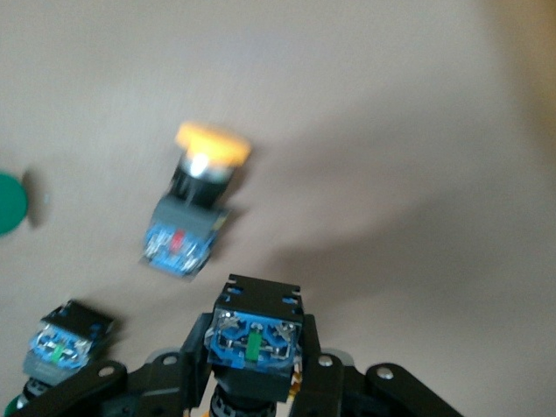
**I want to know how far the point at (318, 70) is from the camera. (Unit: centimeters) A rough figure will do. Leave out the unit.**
19

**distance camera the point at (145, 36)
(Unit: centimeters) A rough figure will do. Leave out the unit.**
19

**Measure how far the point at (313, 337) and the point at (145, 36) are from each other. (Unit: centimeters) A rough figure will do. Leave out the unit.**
18

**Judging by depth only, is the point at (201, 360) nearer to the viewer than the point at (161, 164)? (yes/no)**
Yes.

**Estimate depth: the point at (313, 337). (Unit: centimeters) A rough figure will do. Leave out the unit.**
13

